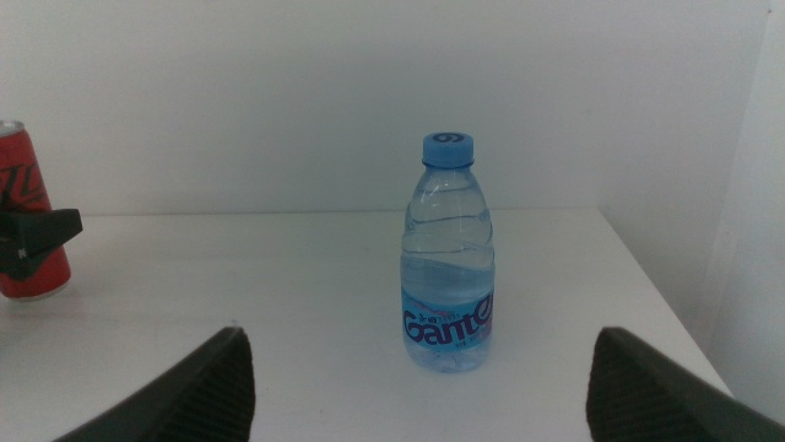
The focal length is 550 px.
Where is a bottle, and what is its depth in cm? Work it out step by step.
Position in the image: (448, 268)
Endpoints: (447, 133), (447, 371)
Apparent span = 371 − 133 = 238 px
Actual span ≈ 16.3 cm
Distance from the camera = focal length × actual span / apparent span = 550 × 16.3 / 238 = 37.7 cm
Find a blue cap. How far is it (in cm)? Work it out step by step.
Position in the image: (448, 146)
Endpoints: (423, 150), (472, 150)
Apparent span = 472 − 423 = 49 px
Actual span ≈ 3.0 cm
Distance from the camera = focal length × actual span / apparent span = 550 × 3.0 / 49 = 33.7 cm
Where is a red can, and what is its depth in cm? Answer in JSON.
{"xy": [22, 189], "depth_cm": 46.1}
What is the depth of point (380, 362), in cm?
40.4
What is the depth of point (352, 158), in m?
0.63
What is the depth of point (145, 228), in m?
0.63
